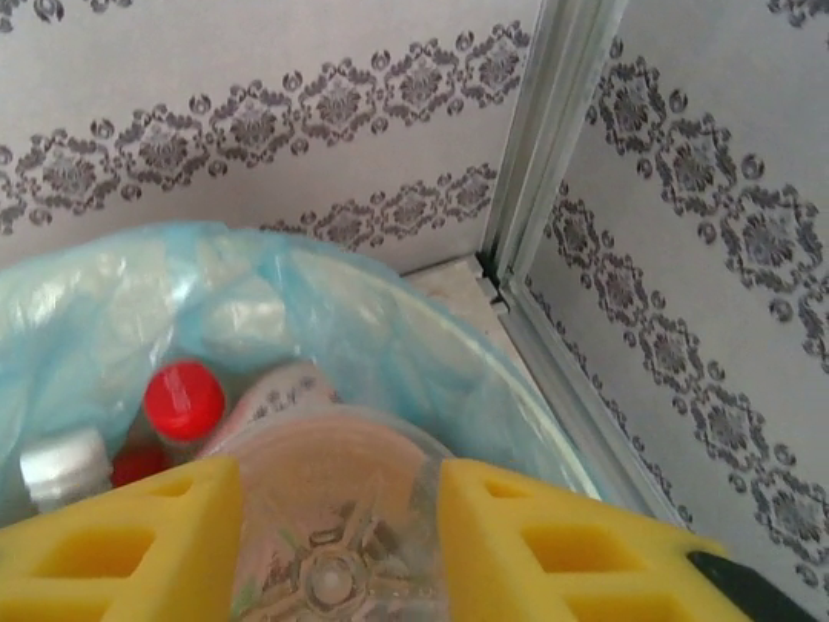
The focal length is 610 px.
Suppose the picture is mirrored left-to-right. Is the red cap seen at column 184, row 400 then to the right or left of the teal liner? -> right
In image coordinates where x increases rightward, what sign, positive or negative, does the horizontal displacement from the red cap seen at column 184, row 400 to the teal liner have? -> positive
